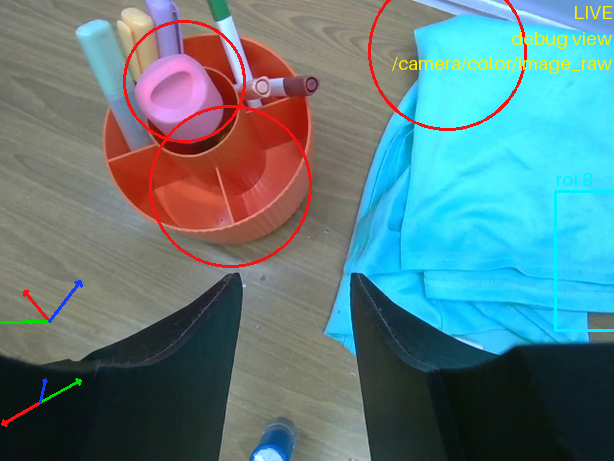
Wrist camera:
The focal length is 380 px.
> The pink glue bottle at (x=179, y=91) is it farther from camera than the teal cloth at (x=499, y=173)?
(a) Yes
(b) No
(b)
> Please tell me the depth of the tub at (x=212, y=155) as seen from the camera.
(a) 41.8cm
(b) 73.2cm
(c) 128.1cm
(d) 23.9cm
(d)
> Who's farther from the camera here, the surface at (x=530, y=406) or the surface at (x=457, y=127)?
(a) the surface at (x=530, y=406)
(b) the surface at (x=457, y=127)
(b)
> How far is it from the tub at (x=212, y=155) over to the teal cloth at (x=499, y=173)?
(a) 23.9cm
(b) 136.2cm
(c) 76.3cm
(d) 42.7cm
(a)
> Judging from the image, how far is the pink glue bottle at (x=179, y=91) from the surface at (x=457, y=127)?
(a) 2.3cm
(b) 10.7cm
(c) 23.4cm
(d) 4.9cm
(c)
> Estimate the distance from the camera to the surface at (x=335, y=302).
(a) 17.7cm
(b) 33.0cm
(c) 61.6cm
(b)
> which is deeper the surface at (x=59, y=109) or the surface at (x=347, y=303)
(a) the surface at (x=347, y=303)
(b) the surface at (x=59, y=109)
(b)
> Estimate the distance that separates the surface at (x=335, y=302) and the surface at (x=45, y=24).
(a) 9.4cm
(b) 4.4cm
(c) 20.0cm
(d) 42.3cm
(d)
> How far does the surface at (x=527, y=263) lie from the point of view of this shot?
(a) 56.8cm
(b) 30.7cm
(b)
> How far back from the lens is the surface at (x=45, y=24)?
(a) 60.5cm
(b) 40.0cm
(b)
